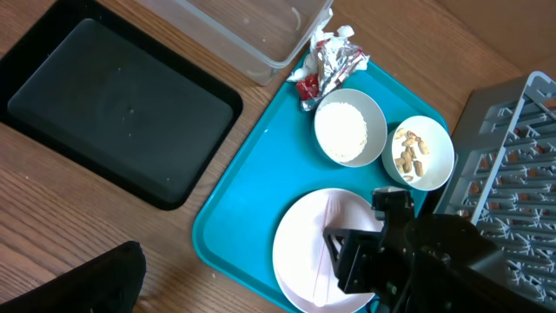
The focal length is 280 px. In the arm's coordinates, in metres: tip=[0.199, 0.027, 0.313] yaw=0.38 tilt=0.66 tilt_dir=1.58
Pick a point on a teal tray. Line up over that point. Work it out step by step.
Teal tray: at (281, 168)
Spot straight below the gripper: (216, 212)
Offset right in the picture ≈ 0.094 m
Offset up in the picture ≈ 0.067 m
Picture right, in the arm's axes = (cos(yaw), sin(yaw)) = (cos(0.38), sin(0.38)) = (0.929, 0.371)
Picture up, in the arm's axes = (-sin(yaw), cos(yaw)) = (-0.371, 0.929)
Move = offset right * picture right + offset up * picture up = 0.094 * (0.929, 0.371) + 0.067 * (-0.371, 0.929) = (0.062, 0.097) m
New position = tip + move = (0.199, 0.027) + (0.062, 0.097) = (0.261, 0.124) m
Length of the move = sqrt(0.062^2 + 0.097^2) = 0.115 m
Lined up before moving (within 0.02 m)? 0.115 >= 0.02, so no
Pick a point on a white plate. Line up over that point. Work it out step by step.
White plate: at (298, 239)
Spot straight below the gripper: (216, 212)
Offset right in the picture ≈ 0.120 m
Offset up in the picture ≈ -0.038 m
Picture right, in the arm's axes = (cos(yaw), sin(yaw)) = (cos(0.38), sin(0.38)) = (0.929, 0.371)
Picture up, in the arm's axes = (-sin(yaw), cos(yaw)) = (-0.371, 0.929)
Move = offset right * picture right + offset up * picture up = 0.120 * (0.929, 0.371) + (-0.038) * (-0.371, 0.929) = (0.126, 0.009) m
New position = tip + move = (0.199, 0.027) + (0.126, 0.009) = (0.325, 0.036) m
Length of the move = sqrt(0.126^2 + 0.009^2) = 0.126 m
Lined up before moving (within 0.02 m)? 0.126 >= 0.02, so no
